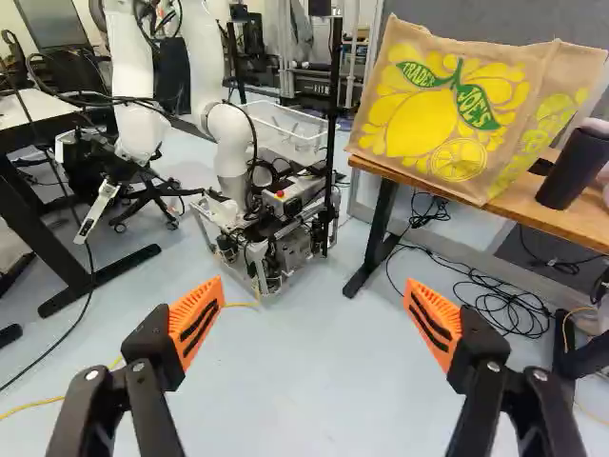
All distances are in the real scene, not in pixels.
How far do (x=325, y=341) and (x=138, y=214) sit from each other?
1.642m

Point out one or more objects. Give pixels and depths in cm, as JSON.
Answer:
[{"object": "floor", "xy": [305, 380], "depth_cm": 87.0}, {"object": "bag", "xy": [433, 105], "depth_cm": 57.9}]

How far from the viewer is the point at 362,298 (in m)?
1.145

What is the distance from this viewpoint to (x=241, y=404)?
812 mm

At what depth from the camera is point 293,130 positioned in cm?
121.5

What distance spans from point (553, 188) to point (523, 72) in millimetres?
269

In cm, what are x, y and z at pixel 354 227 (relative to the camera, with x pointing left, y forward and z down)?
(-28.4, 156.9, -7.2)

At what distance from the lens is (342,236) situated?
149.4 centimetres

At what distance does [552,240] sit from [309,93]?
11.346ft

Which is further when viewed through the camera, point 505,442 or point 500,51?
point 505,442

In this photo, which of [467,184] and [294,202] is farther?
[294,202]

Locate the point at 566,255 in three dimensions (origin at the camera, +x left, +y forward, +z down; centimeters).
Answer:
(-115.0, 100.0, 8.2)

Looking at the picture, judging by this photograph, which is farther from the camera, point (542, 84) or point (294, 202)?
point (294, 202)

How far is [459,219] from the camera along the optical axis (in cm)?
124.3

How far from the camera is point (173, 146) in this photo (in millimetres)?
2674

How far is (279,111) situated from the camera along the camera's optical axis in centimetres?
118.4

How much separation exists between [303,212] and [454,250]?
0.917 meters

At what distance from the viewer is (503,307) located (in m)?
1.090
